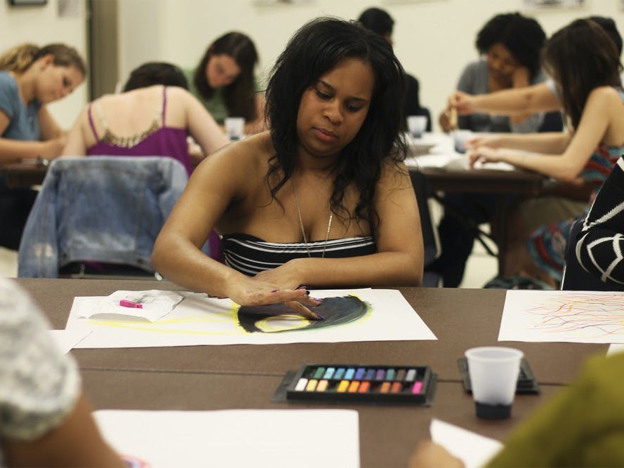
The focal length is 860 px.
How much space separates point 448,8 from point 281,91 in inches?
195

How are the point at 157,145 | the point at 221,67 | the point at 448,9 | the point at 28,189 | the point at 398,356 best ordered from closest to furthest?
the point at 398,356 → the point at 157,145 → the point at 28,189 → the point at 221,67 → the point at 448,9

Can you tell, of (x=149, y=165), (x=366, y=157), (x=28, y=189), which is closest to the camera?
(x=366, y=157)

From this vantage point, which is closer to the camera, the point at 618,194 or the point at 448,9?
the point at 618,194

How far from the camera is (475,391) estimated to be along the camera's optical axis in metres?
1.05

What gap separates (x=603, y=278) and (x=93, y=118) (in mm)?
2153

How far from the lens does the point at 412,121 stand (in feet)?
15.7

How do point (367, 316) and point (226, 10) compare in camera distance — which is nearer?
point (367, 316)

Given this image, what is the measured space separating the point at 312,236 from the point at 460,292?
1.40 ft

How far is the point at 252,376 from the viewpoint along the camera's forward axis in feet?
3.98

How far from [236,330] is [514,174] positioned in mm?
2214

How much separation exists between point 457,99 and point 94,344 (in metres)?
3.43

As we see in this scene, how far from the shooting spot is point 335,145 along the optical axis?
1972mm

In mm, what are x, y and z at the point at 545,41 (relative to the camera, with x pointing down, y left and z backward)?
(-1079, -1302, -4803)

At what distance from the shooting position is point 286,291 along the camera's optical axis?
1.51 metres

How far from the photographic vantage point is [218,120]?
5004 mm

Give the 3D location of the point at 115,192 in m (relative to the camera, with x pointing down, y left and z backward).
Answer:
(-0.13, 0.63, -2.78)

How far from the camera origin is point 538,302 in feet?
5.34

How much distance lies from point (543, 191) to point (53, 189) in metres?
2.12

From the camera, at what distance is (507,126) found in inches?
201

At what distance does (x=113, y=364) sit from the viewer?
4.20 feet

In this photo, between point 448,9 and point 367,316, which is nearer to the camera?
point 367,316

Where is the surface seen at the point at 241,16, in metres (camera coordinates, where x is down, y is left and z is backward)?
(-1.76, 0.57, -6.98)
